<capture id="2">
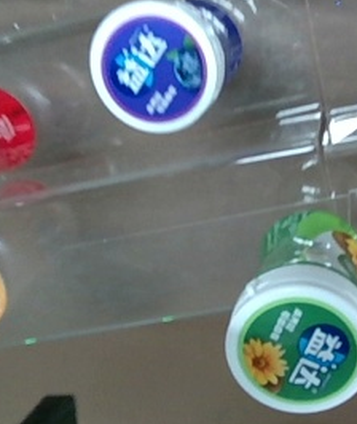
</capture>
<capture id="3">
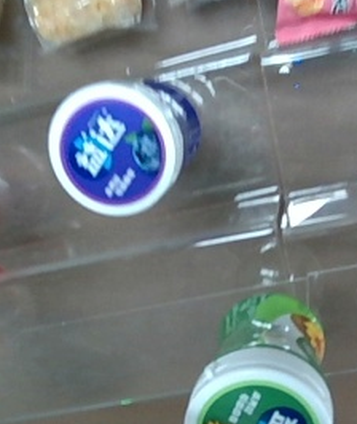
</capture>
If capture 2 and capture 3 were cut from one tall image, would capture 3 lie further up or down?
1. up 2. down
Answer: 1
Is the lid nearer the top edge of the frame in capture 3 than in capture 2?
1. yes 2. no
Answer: 2
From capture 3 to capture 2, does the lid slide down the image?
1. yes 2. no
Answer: 2
